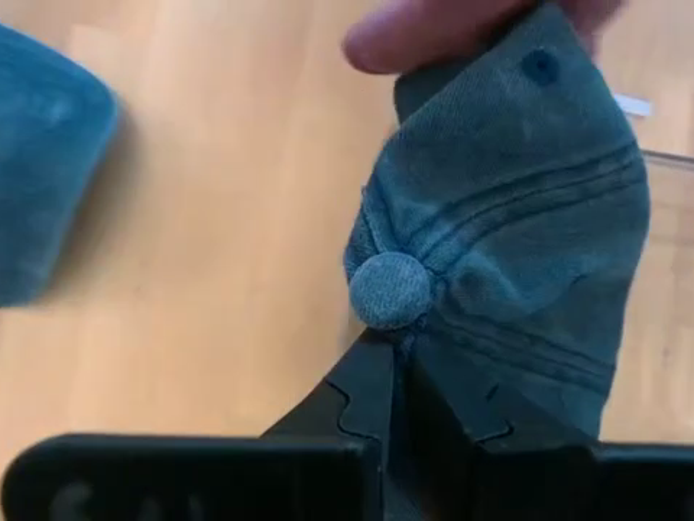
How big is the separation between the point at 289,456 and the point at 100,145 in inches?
10.31

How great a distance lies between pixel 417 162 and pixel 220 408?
0.21m

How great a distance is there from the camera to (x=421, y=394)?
0.07m

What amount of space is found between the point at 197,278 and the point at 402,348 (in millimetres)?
203

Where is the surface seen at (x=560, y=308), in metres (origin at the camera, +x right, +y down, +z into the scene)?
(0.047, 0.011, 0.103)

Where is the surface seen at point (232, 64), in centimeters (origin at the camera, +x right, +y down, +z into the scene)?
(-7.0, -11.9, 28.4)

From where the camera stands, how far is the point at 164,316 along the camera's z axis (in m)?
0.27

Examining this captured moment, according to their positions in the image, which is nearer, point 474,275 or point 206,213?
point 474,275

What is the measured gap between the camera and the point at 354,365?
0.263ft

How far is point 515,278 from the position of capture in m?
0.10

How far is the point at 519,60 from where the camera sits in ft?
0.33

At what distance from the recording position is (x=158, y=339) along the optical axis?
263mm

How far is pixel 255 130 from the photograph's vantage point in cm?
28.0

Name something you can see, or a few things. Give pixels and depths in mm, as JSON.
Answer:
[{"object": "fabric button", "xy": [391, 291], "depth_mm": 96}]

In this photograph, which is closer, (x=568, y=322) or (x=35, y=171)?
(x=568, y=322)

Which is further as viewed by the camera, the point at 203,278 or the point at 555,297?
the point at 203,278

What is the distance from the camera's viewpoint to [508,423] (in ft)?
0.20

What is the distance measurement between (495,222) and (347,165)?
7.32 inches
